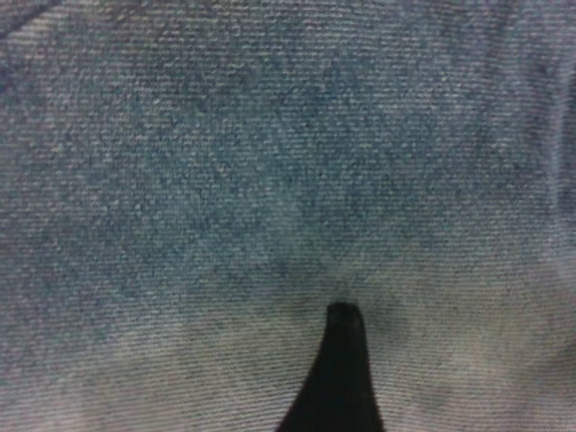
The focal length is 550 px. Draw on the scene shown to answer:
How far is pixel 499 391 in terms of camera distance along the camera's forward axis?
0.136 metres

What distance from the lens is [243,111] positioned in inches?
4.58

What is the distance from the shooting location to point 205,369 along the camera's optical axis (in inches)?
4.98

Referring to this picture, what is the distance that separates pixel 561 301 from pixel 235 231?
0.079m

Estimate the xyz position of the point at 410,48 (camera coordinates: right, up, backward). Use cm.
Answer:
(2.5, 3.7, -11.7)

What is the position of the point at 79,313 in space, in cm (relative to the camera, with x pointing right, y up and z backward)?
(-4.7, -2.0, -12.1)

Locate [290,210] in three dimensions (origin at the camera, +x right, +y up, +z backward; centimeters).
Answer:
(-0.1, 0.3, -12.2)

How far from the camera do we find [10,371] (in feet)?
0.400

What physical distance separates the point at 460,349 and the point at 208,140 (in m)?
0.077

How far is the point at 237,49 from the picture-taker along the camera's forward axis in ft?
0.373

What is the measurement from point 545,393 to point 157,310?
97mm

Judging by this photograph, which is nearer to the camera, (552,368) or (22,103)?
(22,103)

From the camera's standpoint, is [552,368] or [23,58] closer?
[23,58]

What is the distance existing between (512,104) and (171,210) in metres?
0.078

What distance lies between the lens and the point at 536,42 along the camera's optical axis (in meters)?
0.119

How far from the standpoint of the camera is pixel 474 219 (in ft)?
0.416

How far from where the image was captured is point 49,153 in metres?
0.114

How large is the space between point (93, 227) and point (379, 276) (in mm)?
64

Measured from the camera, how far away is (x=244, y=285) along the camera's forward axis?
0.406 feet

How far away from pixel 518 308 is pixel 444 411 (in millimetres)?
31
